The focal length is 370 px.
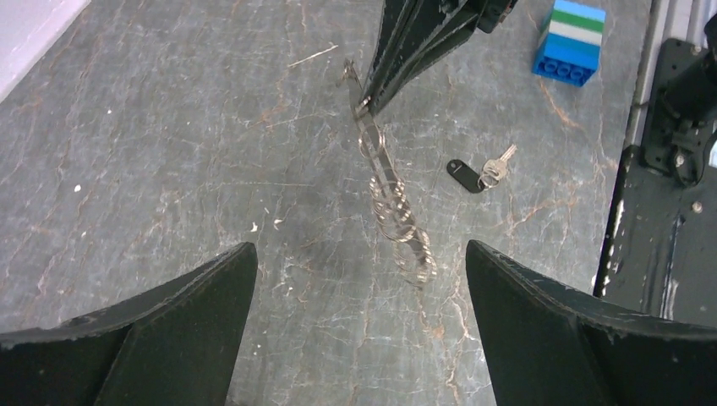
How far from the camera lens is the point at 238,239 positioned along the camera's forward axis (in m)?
0.381

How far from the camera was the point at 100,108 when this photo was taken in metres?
0.429

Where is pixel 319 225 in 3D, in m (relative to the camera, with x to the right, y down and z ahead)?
(-0.048, 0.022, 0.388)

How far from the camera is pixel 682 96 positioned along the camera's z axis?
409mm

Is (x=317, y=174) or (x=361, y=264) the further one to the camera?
(x=317, y=174)

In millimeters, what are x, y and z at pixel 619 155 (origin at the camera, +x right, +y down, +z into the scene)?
(297, -57, 422)

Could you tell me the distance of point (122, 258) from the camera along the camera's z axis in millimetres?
373

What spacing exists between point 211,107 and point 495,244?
358 millimetres

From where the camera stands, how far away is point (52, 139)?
415mm

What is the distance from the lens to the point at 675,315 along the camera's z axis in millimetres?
361

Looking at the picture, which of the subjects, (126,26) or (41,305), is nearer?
(41,305)

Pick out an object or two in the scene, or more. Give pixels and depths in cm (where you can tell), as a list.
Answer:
- studded plastic block (571, 42): 43.5 cm
- keyring (391, 203)
- key (470, 176): 40.7 cm

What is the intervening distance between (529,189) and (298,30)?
0.348 m

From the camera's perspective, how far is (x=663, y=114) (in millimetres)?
430

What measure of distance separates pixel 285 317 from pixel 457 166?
0.798ft

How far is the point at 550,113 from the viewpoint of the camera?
1.440 feet

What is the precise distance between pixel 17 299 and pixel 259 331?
242 millimetres

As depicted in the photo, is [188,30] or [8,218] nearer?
[8,218]
